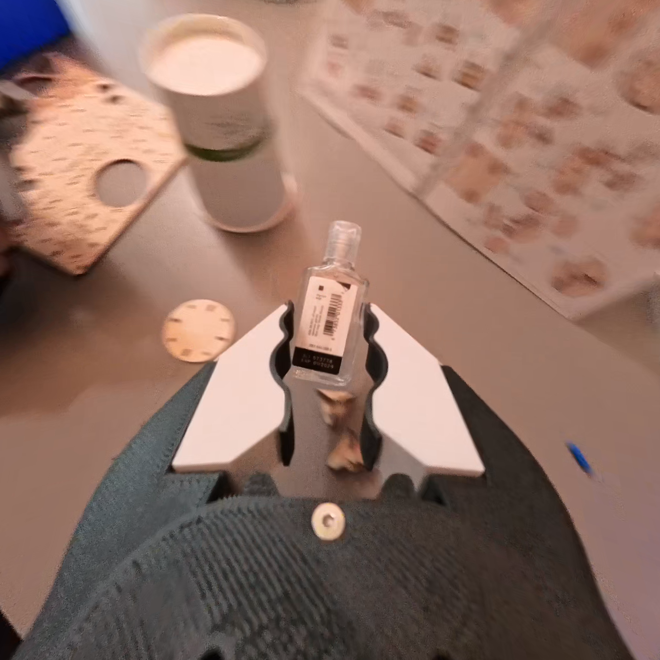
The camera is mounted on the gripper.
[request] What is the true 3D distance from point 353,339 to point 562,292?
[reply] Approx. 220 mm.
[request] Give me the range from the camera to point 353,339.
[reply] Approx. 145 mm.
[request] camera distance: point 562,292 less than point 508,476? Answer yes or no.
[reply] No.
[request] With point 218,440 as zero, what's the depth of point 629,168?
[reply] Approx. 113 mm.
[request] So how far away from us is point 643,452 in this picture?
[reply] Approx. 230 mm.
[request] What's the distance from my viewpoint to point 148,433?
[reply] Approx. 69 mm.
